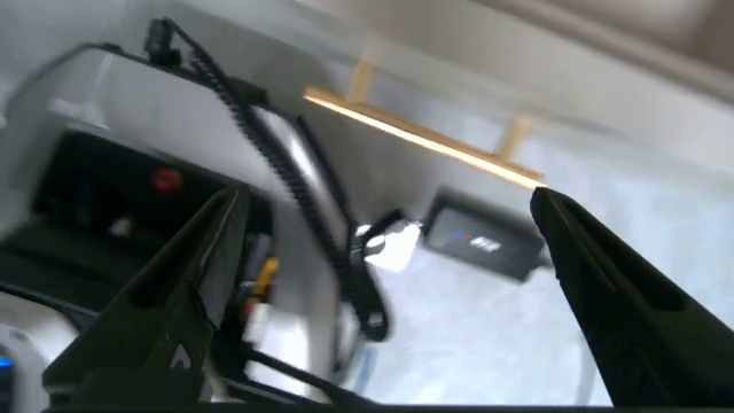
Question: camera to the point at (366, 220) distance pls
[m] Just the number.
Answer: 0.738

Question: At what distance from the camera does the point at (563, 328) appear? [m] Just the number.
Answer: 0.745

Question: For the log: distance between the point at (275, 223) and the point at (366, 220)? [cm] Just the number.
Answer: 28.8

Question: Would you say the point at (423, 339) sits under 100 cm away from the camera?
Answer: Yep.

